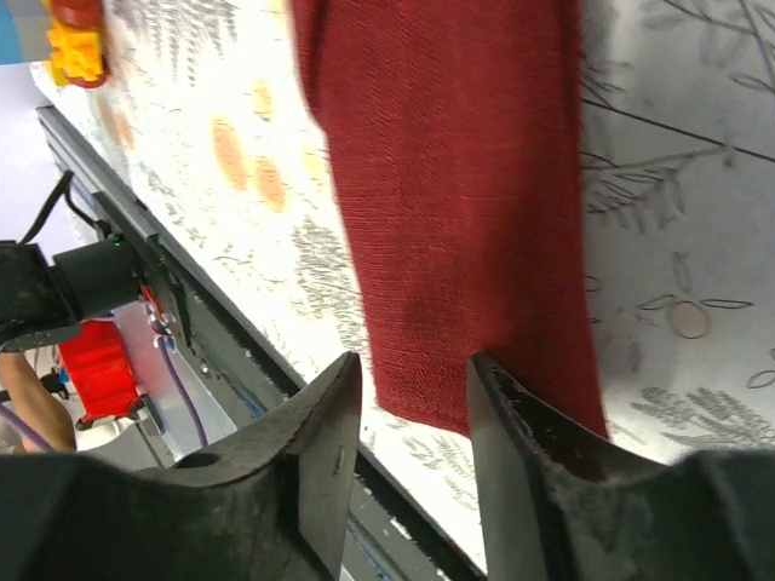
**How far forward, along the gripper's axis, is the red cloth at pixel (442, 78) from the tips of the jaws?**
42 mm

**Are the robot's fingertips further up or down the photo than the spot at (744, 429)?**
Up

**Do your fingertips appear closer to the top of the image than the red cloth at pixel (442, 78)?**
No

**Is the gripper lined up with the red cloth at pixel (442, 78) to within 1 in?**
No

